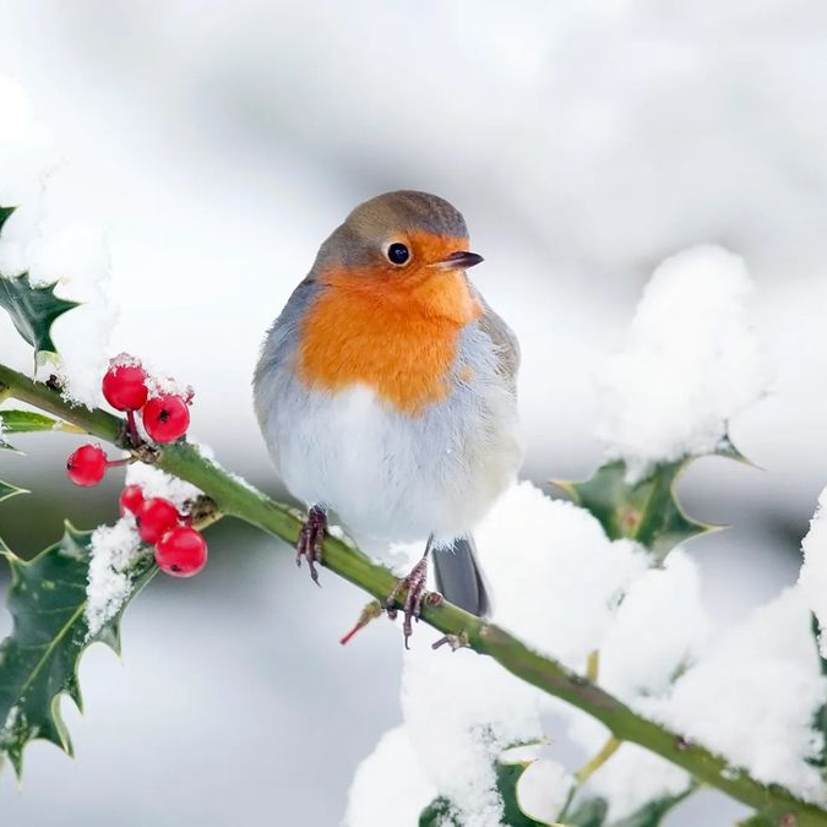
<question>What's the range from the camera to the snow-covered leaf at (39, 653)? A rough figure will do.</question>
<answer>478 mm</answer>
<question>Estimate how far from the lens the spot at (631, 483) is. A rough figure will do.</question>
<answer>546 mm</answer>
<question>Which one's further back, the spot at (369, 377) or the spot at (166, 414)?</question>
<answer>the spot at (369, 377)</answer>
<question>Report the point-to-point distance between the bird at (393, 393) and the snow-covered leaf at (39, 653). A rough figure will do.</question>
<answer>188 mm</answer>
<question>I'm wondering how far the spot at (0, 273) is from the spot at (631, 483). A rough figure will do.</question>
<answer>195 mm</answer>
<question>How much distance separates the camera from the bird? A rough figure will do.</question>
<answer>635 mm</answer>
